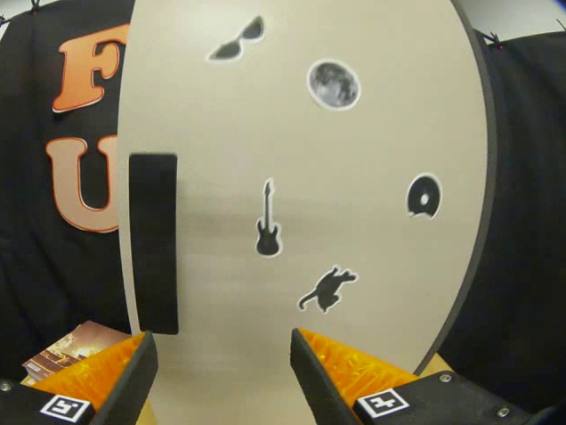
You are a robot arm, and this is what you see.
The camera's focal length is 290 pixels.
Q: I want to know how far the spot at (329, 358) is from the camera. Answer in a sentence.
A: The spot at (329, 358) is at a depth of 12.2 centimetres.
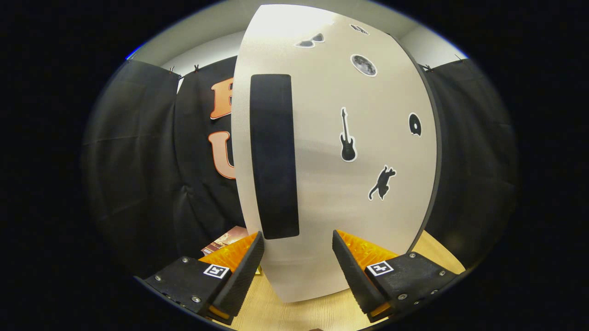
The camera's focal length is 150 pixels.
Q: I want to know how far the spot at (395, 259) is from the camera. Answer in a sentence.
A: The spot at (395, 259) is at a depth of 7.0 centimetres.
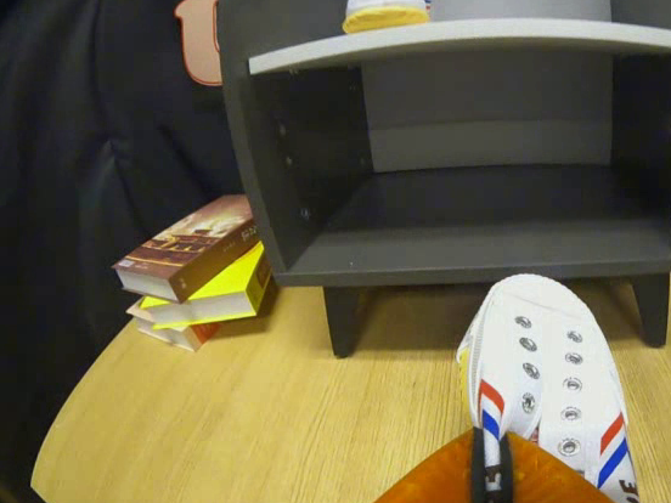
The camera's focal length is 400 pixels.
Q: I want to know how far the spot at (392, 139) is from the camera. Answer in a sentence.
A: The spot at (392, 139) is at a depth of 51.1 centimetres.
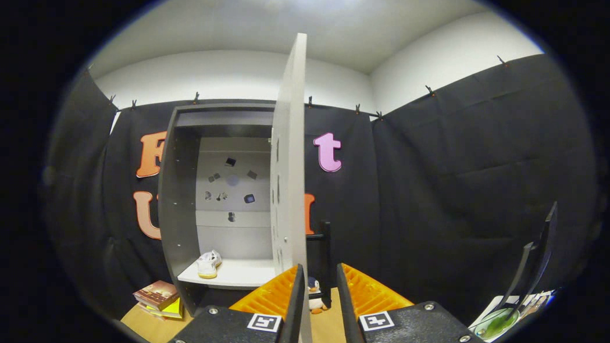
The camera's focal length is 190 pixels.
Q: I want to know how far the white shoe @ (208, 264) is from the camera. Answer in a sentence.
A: The white shoe @ (208, 264) is at a depth of 46.0 centimetres.
